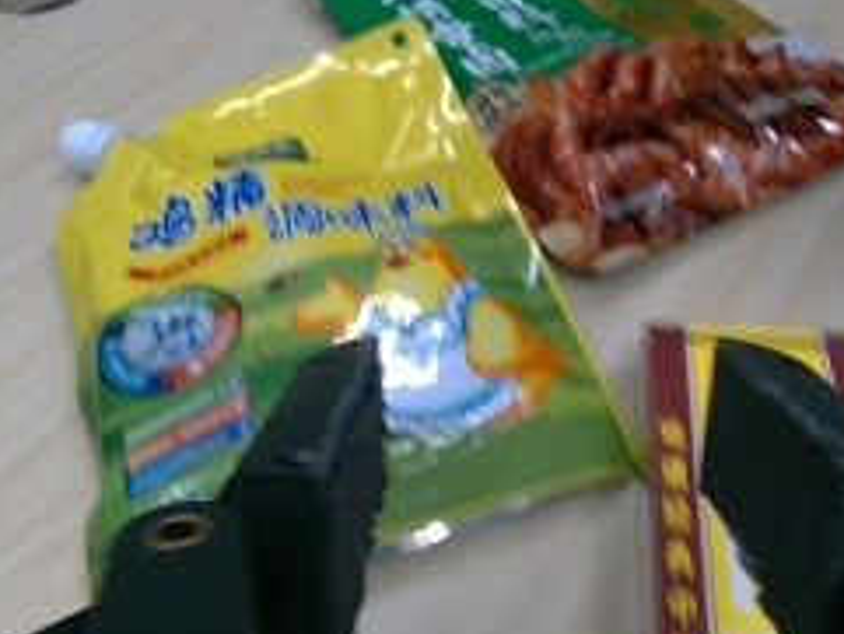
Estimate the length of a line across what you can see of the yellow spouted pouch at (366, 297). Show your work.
Actual size ≈ 14.2 cm
Opposite edges: (77, 392), (533, 243)
Size in pixels = √((533 − 77)² + (392 − 243)²) = 480 px
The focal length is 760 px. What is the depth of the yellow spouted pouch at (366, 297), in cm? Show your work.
Depth = focal length × actual size ÷ size in pixels = 760 × 14.2 ÷ 480 = 22.5 cm
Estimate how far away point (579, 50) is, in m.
0.31
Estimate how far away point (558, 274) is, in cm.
25.2
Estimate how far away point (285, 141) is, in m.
0.28
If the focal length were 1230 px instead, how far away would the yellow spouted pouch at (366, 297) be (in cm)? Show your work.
Depth = focal length × actual size ÷ size in pixels = 1230 × 14.2 ÷ 480 = 36.4 cm
